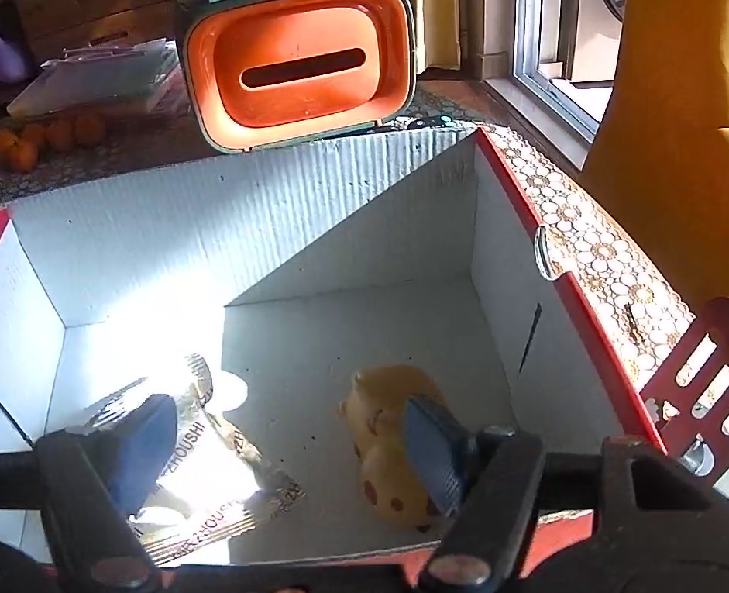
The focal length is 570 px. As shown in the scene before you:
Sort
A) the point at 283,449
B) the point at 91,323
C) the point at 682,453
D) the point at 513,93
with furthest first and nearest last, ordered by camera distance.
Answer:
the point at 513,93, the point at 91,323, the point at 283,449, the point at 682,453

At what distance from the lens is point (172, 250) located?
12.88 inches

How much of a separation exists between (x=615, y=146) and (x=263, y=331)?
0.45 meters

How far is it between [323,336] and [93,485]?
268 mm

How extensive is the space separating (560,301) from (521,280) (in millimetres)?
49

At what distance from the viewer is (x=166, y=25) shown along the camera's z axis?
1.54 metres

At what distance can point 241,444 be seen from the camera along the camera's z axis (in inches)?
10.69

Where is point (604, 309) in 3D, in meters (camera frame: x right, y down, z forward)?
(0.155, 0.010, 0.350)

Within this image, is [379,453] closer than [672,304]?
Yes

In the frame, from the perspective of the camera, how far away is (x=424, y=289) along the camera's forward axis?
364 millimetres

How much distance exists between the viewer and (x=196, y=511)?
0.807 ft

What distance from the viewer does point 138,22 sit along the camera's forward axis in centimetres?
150.5

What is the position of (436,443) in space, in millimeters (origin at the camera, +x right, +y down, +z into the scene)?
(14, 29, 110)

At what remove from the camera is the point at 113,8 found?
4.765 ft

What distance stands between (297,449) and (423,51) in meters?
1.53

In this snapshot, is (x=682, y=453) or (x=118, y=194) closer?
(x=682, y=453)

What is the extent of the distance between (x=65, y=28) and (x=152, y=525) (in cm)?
170.6

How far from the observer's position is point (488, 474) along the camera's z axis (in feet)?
0.28

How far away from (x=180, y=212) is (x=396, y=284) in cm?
14.2

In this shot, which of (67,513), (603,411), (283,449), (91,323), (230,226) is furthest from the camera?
(91,323)

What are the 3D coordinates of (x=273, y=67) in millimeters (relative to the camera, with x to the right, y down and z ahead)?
(-69, -181, 428)

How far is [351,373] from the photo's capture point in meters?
0.32

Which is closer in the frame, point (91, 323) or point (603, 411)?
point (603, 411)
